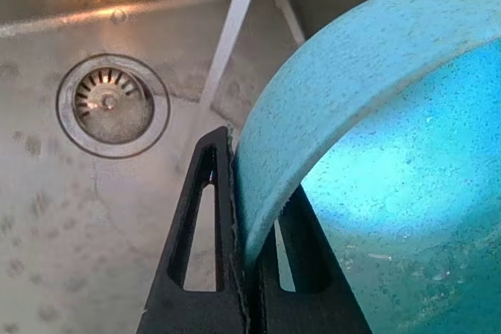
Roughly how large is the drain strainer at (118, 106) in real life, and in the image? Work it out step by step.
Actual size ≈ 12.3 cm
Endpoints: (57, 106), (168, 106)
Size in pixels = 168 − 57 = 111 px
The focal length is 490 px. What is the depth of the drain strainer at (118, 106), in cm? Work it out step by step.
Depth = focal length × actual size / size in pixels = 490 × 12.3 / 111 = 54.3 cm
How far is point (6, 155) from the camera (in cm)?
49.8
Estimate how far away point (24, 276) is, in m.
0.47
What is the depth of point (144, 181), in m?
0.53
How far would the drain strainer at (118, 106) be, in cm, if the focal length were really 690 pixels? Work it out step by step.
Depth = focal length × actual size / size in pixels = 690 × 12.3 / 111 = 76.5 cm
